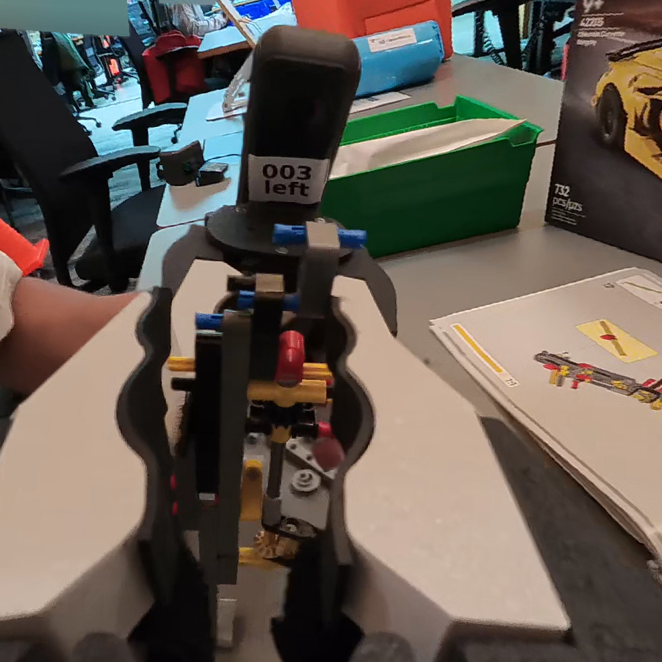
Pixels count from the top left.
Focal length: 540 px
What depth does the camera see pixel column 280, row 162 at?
~26.3 cm

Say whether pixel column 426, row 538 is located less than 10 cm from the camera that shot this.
yes

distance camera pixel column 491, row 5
~154.6 cm

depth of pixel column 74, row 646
~5.8 cm

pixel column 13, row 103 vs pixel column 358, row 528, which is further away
pixel column 13, row 103

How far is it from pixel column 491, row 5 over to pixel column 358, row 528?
~175.3 cm

